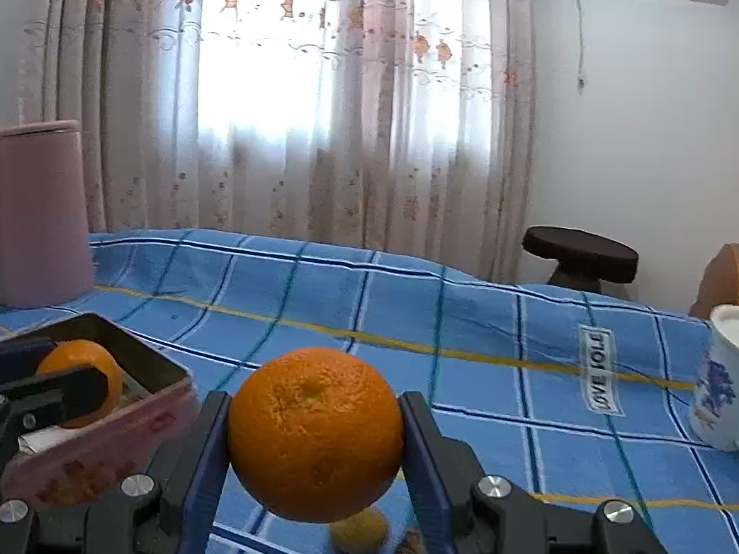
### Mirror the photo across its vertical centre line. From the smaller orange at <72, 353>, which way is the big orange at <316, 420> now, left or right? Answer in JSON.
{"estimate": "left"}

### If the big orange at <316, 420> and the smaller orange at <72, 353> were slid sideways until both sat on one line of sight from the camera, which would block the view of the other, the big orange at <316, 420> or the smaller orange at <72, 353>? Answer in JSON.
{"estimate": "the big orange"}

